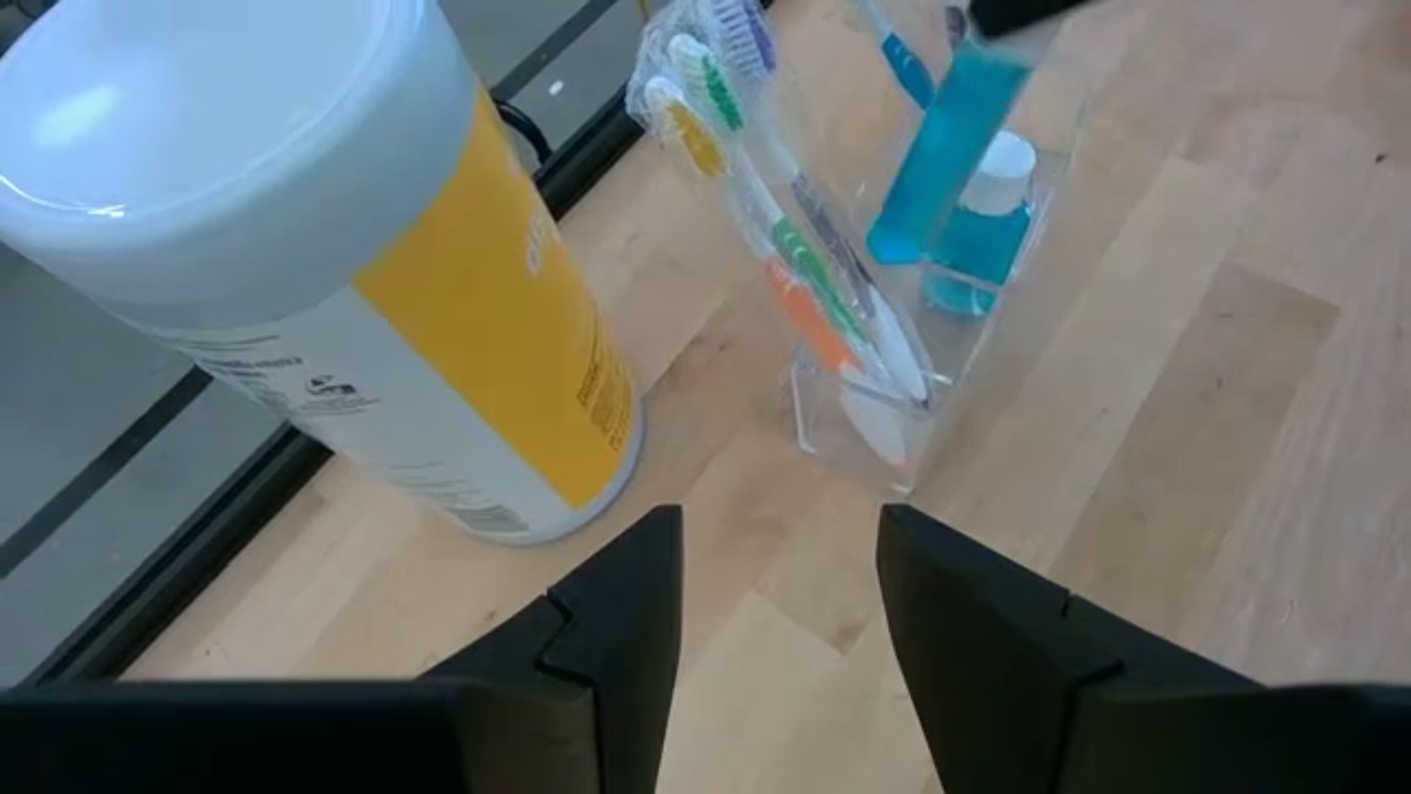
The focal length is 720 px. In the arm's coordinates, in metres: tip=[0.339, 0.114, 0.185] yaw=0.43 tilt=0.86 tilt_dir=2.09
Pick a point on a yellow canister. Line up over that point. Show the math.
Yellow canister: pixel (400, 290)
Spot straight below the gripper: (793, 690)
Gap right in the image ≈ -0.085 m
Gap up in the image ≈ 0.067 m
Image right, in the arm's axes = (cos(yaw), sin(yaw)) = (cos(0.43), sin(0.43)) = (0.909, 0.417)
Image up, in the arm's axes = (-sin(yaw), cos(yaw)) = (-0.417, 0.909)
Move = gap right × image right + gap up × image up = -0.085 × (0.909, 0.417) + 0.067 × (-0.417, 0.909) = (-0.105, 0.025) m
Goal = tip + move = (0.339, 0.114) + (-0.105, 0.025) = (0.234, 0.139) m
Distance to move = √((-0.105)² + 0.025²) = 0.108 m
Lined up before the move (within 0.02 m)? 0.108 ≥ 0.02, so no
